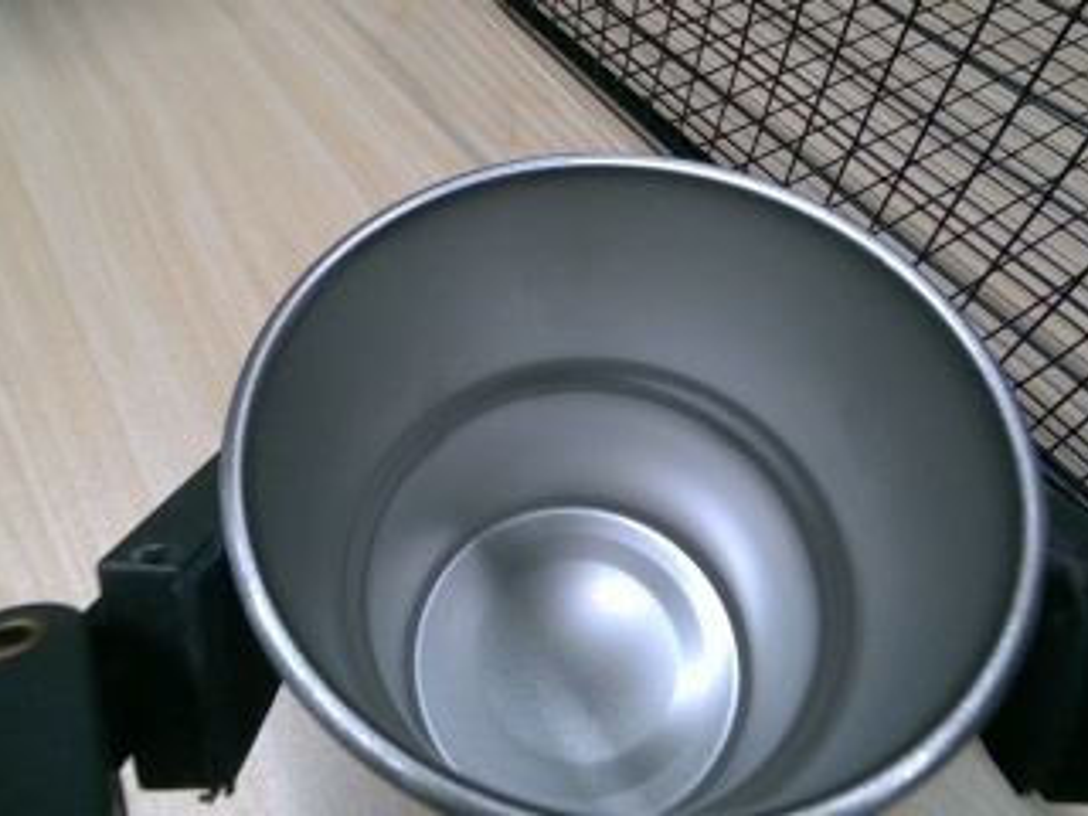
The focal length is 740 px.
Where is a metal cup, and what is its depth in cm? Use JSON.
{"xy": [637, 511], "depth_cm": 11.6}
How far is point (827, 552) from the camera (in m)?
0.091
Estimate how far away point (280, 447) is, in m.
0.071
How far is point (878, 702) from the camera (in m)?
0.072
